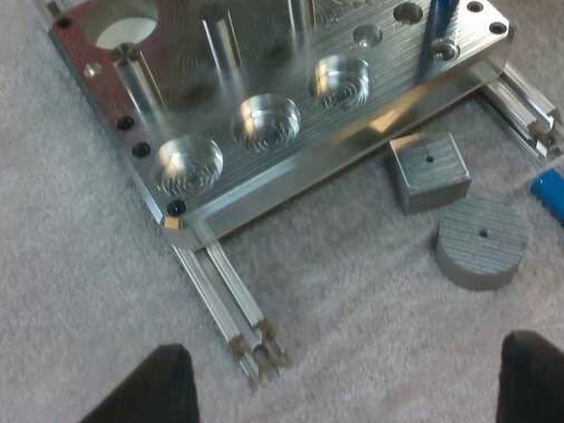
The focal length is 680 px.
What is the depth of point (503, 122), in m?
0.447
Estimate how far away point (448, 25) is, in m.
0.422
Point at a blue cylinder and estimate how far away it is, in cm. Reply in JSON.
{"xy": [553, 189], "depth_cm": 41.1}
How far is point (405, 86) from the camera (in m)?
0.402
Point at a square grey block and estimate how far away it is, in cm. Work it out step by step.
Pixel: (431, 177)
Endpoints: (417, 133), (440, 206)
Span in the image = sqrt((440 - 417)**2 + (206 - 133)**2) = 77 px
Real span ~ 4.7 cm
Depth = focal length * real span / span in the image = 680 * 4.7 / 77 = 41.5 cm
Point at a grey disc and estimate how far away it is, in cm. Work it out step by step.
Pixel: (483, 233)
Endpoints: (474, 288), (488, 199)
Span in the image = sqrt((488 - 474)**2 + (288 - 199)**2) = 90 px
Real span ~ 5.2 cm
Depth = focal length * real span / span in the image = 680 * 5.2 / 90 = 39.3 cm
